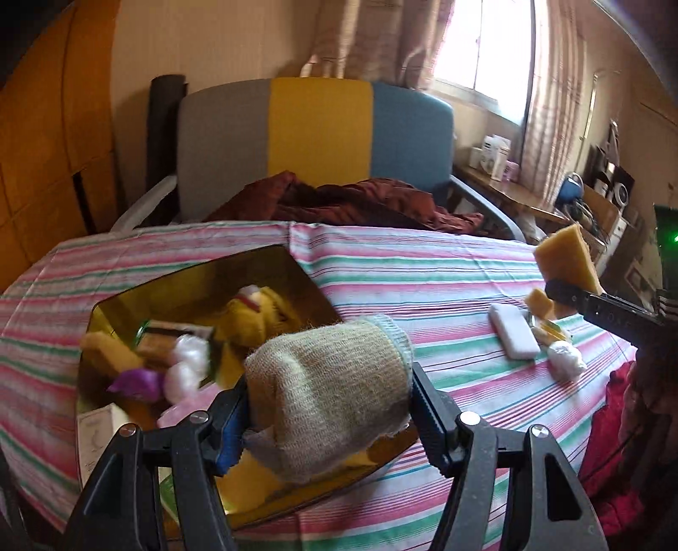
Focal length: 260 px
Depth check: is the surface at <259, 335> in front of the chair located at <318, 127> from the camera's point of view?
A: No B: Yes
B: Yes
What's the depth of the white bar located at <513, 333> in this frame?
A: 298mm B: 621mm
A: 298mm
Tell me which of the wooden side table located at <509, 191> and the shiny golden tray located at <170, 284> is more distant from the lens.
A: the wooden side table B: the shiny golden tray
A: the wooden side table
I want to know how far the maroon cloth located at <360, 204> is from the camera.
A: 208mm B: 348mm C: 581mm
C: 581mm
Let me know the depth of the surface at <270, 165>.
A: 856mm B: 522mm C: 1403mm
A: 856mm
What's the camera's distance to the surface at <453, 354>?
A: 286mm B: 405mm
A: 286mm
